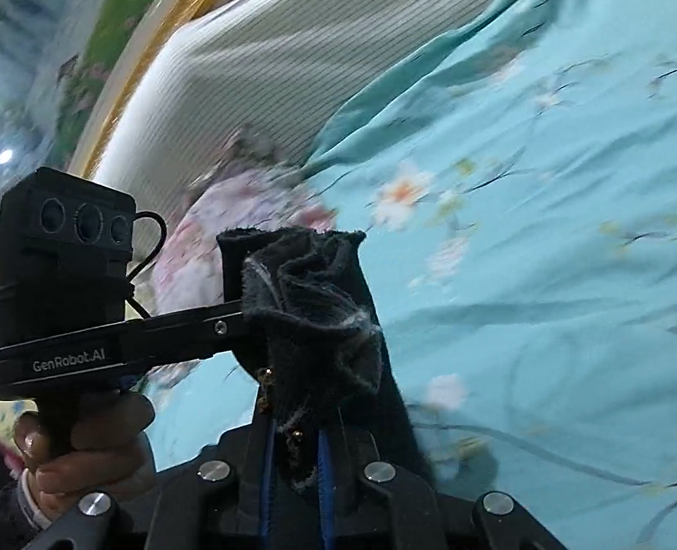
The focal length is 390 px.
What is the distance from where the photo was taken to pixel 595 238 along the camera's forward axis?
0.197 meters

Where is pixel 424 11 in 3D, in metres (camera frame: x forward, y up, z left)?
(0.475, 0.394, -0.140)

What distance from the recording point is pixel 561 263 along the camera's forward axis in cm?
21.0

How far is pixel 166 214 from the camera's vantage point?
718mm

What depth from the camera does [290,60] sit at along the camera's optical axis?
1.764 ft

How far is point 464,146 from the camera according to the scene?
1.281 feet

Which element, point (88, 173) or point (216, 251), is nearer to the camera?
point (216, 251)

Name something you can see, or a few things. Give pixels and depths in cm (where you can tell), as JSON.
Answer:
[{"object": "striped white headboard cushion", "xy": [330, 25], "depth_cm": 50.9}, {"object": "floral pillow", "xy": [222, 219], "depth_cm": 61.4}, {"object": "pants", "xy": [308, 310]}]

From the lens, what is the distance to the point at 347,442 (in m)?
0.089

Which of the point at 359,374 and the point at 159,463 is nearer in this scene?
the point at 359,374

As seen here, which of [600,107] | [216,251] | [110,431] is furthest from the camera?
[216,251]

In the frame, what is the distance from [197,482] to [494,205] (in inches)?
11.89

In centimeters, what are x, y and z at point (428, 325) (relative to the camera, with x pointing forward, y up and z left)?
(28.0, -3.7, -6.7)

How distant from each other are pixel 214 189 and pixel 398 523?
0.643 metres

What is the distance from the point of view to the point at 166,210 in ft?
2.339

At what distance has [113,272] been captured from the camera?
0.624 feet

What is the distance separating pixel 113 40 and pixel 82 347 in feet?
3.042

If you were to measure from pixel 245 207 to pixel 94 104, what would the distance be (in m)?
0.610
